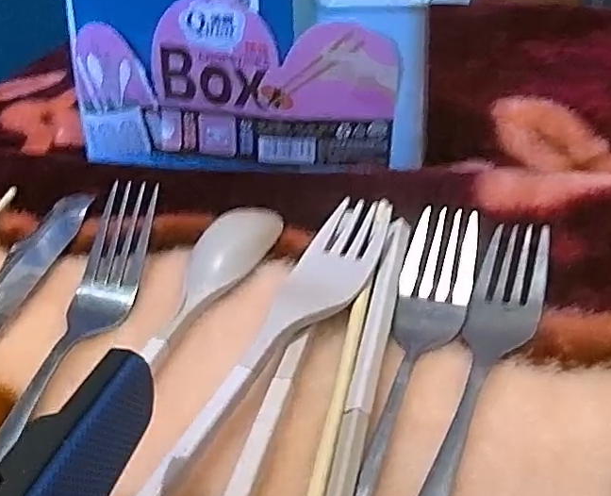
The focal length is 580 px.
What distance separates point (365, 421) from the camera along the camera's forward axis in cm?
14.5

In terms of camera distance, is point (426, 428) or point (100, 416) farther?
point (426, 428)

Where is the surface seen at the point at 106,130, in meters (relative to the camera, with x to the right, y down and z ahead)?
(-0.106, -0.059, 0.288)

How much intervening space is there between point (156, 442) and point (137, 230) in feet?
0.34

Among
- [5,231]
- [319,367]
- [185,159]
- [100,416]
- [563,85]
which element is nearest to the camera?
[100,416]

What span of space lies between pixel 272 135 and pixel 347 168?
38 millimetres

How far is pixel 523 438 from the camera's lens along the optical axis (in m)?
0.14

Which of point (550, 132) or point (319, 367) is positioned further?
point (550, 132)

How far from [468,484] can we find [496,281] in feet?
0.25

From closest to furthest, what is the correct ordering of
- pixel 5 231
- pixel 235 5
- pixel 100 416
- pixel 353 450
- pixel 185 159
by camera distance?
pixel 100 416
pixel 353 450
pixel 235 5
pixel 5 231
pixel 185 159

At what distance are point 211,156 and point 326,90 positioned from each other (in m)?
0.07

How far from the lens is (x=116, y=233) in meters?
0.22

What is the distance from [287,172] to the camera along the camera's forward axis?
262 millimetres

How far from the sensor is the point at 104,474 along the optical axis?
0.09 metres

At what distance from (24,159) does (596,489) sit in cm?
31.5

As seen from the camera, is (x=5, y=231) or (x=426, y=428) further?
(x=5, y=231)

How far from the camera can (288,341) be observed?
17.0 cm

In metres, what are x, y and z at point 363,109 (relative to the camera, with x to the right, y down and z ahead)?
(0.025, -0.061, 0.248)

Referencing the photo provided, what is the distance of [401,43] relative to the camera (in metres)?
0.23

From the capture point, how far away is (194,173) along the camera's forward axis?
0.27m

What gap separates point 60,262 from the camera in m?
0.22

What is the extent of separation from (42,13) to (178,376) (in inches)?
30.65

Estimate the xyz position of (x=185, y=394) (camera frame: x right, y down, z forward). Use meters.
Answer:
(-0.036, 0.043, 0.164)
